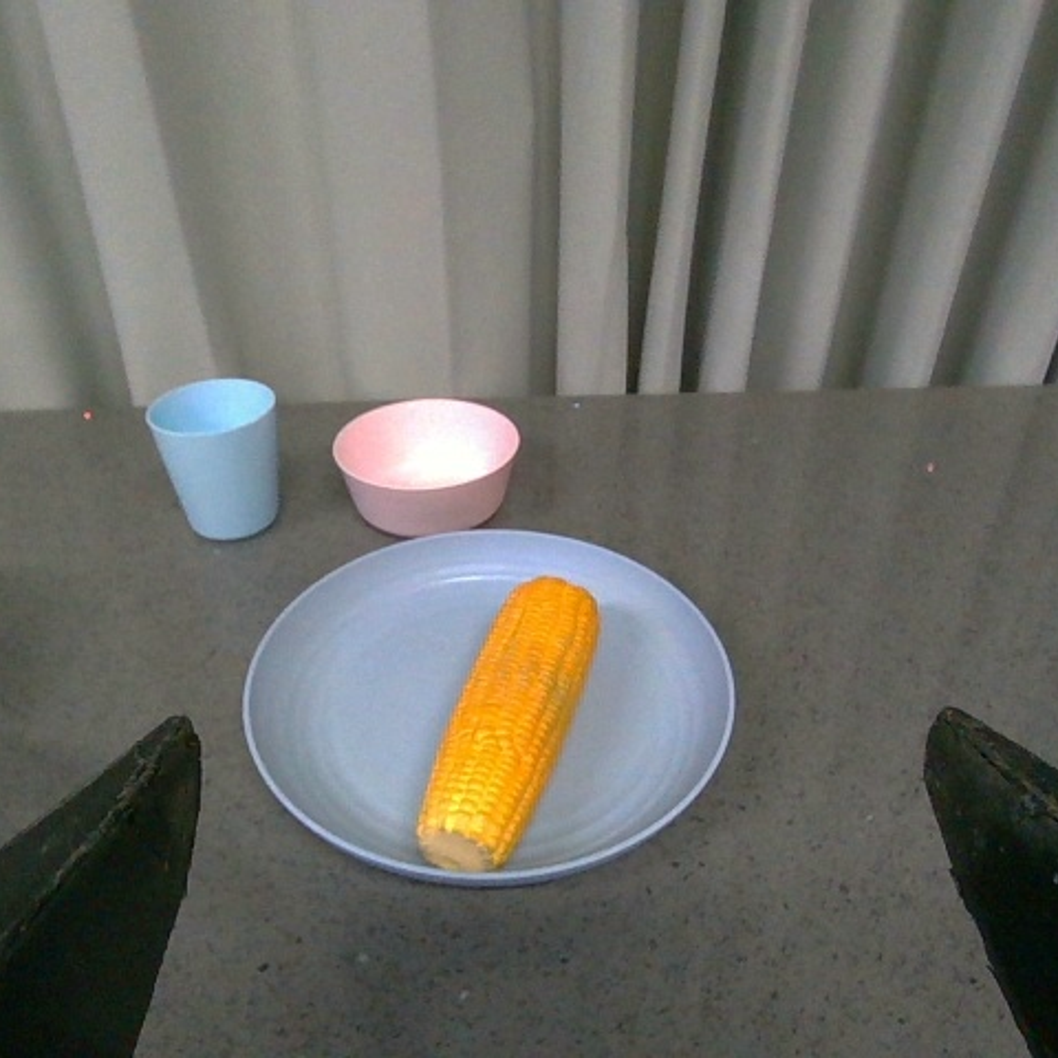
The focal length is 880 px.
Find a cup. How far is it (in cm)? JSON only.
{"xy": [201, 457], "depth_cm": 50.4}
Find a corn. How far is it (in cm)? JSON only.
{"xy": [514, 715], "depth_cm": 35.4}
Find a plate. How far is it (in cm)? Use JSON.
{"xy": [358, 673], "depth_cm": 43.5}
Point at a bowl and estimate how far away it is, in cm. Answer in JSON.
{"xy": [426, 463], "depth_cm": 60.0}
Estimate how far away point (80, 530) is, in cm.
56.0
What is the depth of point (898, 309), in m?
0.70
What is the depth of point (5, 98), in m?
0.60
